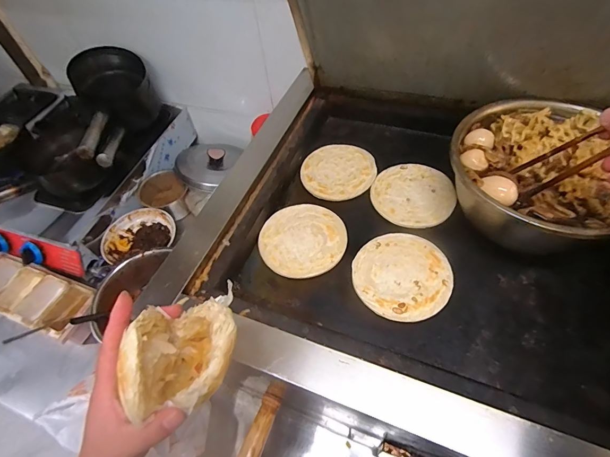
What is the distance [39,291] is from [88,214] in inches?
7.46

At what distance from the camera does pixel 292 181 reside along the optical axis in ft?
2.04

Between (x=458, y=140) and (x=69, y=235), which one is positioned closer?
(x=458, y=140)

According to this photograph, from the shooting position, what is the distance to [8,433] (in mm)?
1262

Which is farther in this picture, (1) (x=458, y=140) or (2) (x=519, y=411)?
(1) (x=458, y=140)

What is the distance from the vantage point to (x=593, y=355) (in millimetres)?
397

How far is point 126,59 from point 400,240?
0.88m

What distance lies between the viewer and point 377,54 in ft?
1.80

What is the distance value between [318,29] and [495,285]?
46.5 centimetres

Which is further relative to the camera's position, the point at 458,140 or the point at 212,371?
the point at 458,140

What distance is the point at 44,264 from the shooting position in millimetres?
798

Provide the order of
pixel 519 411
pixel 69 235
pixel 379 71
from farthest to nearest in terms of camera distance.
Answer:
1. pixel 69 235
2. pixel 379 71
3. pixel 519 411

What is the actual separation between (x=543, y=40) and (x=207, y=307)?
527mm

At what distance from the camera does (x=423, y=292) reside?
0.46 meters

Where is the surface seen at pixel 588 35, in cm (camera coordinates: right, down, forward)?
(34.2, -23.3, 41.1)

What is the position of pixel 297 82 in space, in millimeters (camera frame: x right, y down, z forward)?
(-14, -294, 692)

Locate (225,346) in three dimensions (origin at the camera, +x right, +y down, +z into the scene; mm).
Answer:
(-68, 102, 295)

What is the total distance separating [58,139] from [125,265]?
0.41 meters

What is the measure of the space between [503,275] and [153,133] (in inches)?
35.57

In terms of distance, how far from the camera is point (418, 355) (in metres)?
0.43

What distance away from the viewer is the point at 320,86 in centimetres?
66.9

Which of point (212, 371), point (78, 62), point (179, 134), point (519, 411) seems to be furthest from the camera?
point (179, 134)

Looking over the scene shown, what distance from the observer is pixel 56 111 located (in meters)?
1.03
